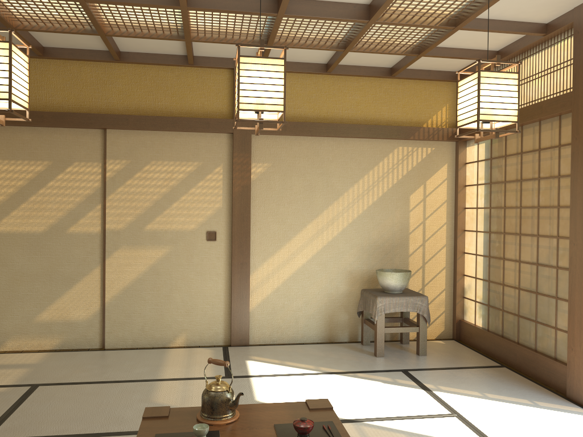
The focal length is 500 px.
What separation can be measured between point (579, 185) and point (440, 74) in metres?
2.31

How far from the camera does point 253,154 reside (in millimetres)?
5340

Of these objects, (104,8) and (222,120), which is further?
(222,120)

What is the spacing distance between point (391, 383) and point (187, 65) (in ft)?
11.9

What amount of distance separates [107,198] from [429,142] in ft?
11.5

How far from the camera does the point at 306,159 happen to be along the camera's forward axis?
5434 mm

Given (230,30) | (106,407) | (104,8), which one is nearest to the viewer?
(106,407)

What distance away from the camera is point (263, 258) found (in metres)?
5.37

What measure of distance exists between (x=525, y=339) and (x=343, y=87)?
122 inches

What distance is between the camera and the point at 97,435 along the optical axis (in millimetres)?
3145

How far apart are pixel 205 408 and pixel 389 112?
3993mm

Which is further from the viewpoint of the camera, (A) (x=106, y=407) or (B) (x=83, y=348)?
(B) (x=83, y=348)

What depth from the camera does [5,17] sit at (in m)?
4.01

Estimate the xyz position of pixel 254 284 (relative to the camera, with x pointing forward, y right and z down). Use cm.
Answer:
(536, -39, 70)

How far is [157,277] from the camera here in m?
5.21

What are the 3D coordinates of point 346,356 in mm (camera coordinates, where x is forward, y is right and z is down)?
(4928, 536, 1348)

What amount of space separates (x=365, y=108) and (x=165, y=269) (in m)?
2.75

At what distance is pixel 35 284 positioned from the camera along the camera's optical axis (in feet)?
16.5

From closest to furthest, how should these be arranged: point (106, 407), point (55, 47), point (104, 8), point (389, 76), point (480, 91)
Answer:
point (480, 91)
point (106, 407)
point (104, 8)
point (55, 47)
point (389, 76)

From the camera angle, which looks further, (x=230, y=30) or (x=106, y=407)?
(x=230, y=30)

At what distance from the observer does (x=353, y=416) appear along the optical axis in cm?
347

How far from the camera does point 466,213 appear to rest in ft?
18.5

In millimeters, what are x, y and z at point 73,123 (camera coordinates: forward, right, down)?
(4985, -2156, -942)
